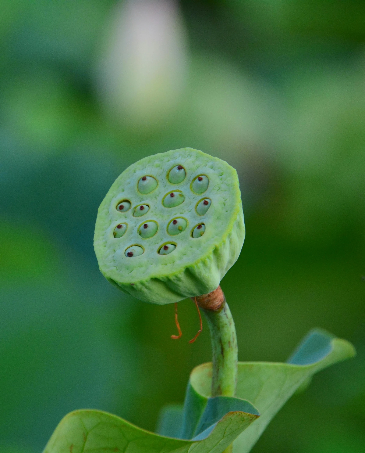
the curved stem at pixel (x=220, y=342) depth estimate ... 34.6 centimetres
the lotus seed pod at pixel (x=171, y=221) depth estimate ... 33.7 centimetres
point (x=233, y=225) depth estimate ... 31.8 centimetres
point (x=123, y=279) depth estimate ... 31.8 centimetres
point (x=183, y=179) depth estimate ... 34.7 centimetres
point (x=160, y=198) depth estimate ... 34.9 centimetres
